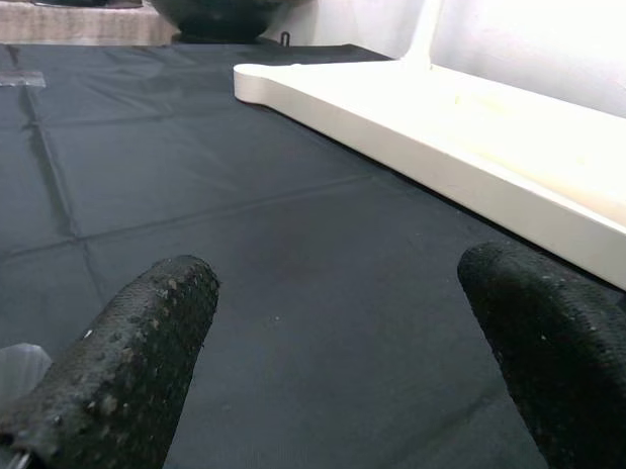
**Question:** What depth does the camera see point (204, 127) at?
(a) 18 cm (b) 40 cm (c) 8 cm
**Answer:** (b)

**Question:** How far is point (143, 31) from me, looking through this camera?
(a) 59 cm (b) 108 cm (c) 197 cm
**Answer:** (b)

**Question:** Estimate how far from the lens point (6, 83) is.
(a) 24 cm (b) 81 cm (c) 13 cm (d) 44 cm
**Answer:** (d)

**Question:** Is the camera closer to point (409, 440) than to point (91, 154)?
(a) Yes (b) No
**Answer:** (a)

**Question:** From the camera, how far is point (194, 41)?
(a) 25 cm (b) 13 cm (c) 48 cm (d) 90 cm
**Answer:** (d)

**Question:** Kindly provide the distance between point (204, 127) and point (143, 31).
(a) 168 cm (b) 87 cm
**Answer:** (b)

**Question:** For this image, determine the depth of point (153, 22).
(a) 67 cm (b) 177 cm (c) 109 cm
**Answer:** (c)

